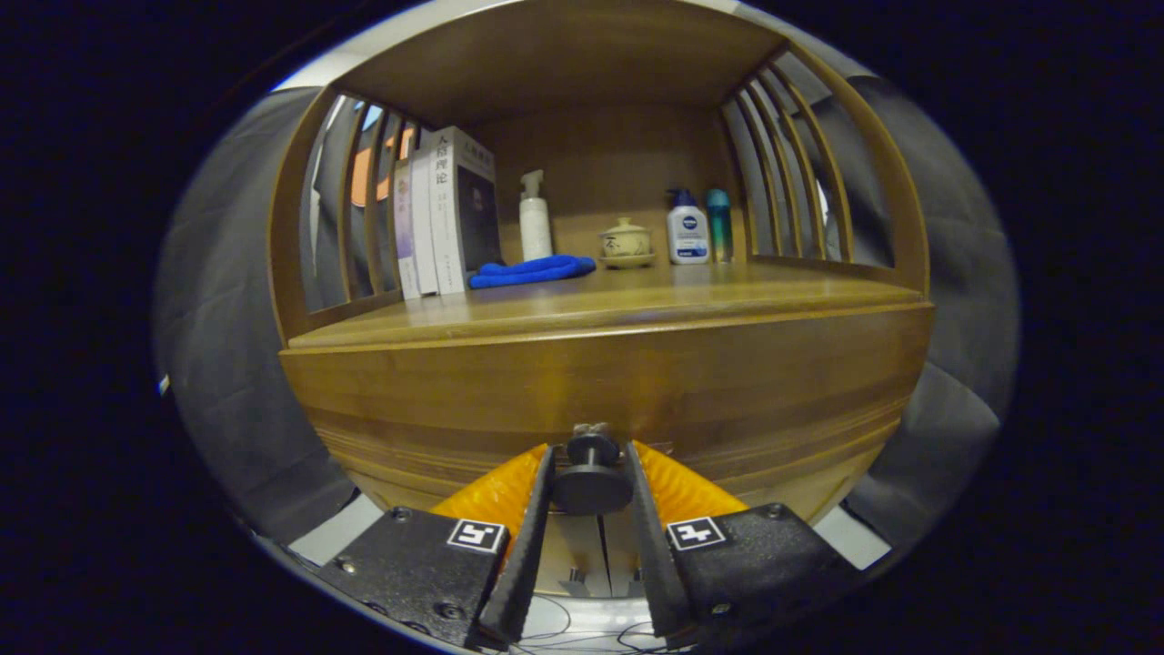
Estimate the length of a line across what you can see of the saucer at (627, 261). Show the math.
Actual span ≈ 7.0 cm
Opposite edges: (603, 263), (653, 259)
Span in pixels = sqrt((653 - 603)^2 + (263 - 259)^2) = 50 px
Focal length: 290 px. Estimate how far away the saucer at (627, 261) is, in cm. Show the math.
Depth = focal length * actual span / span in pixels = 290 * 7.0 / 50 = 40.6 cm
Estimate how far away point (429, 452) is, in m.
0.16
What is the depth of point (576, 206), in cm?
43.9
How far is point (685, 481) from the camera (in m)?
0.10
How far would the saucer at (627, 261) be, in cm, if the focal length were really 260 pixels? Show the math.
Depth = focal length * actual span / span in pixels = 260 * 7.0 / 50 = 36.4 cm
